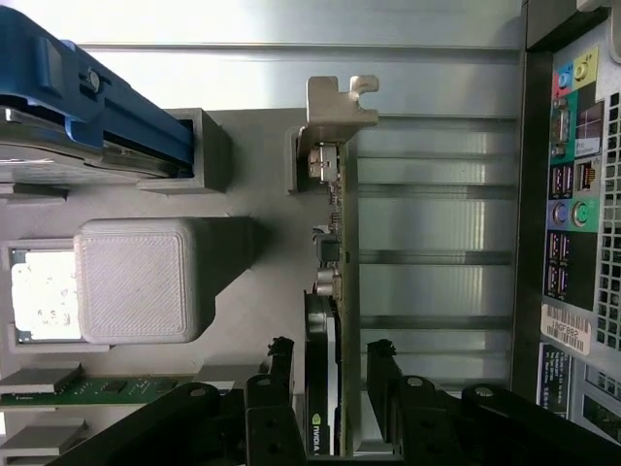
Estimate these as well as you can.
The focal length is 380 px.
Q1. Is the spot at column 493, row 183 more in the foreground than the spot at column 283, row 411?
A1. nope

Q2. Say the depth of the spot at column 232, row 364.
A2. 0.230 meters

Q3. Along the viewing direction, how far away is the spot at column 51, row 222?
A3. 0.224 meters

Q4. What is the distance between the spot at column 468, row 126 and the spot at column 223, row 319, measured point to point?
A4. 0.185 meters

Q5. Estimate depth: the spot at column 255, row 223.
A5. 0.225 meters

